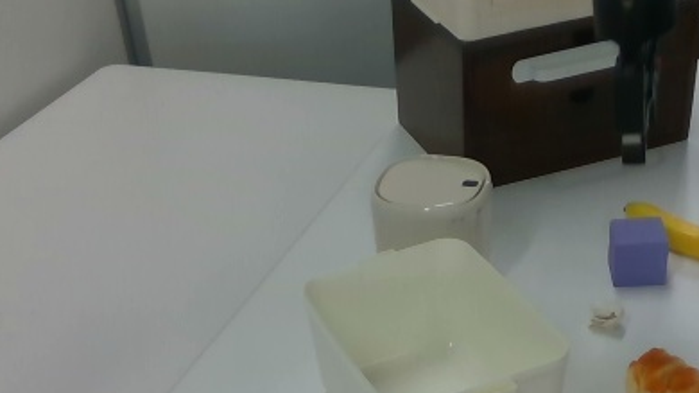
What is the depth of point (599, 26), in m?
0.989
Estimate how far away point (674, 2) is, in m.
0.969
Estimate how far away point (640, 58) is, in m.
0.981
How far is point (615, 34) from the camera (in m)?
0.978
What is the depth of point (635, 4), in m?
0.956
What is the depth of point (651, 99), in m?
0.999
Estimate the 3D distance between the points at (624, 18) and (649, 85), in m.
0.069
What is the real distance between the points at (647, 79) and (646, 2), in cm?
7.5
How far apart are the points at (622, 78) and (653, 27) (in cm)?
5.2
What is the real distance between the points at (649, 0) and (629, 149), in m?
0.136
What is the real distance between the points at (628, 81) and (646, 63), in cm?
4.1
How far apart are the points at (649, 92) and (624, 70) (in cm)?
4.7
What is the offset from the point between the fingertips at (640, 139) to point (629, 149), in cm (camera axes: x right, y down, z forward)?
-2.2, 2.0, -5.2
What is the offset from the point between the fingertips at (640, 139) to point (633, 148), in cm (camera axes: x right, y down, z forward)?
-1.9, 1.8, -5.4
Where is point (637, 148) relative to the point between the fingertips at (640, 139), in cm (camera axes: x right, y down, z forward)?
-1.6, 1.8, -5.5
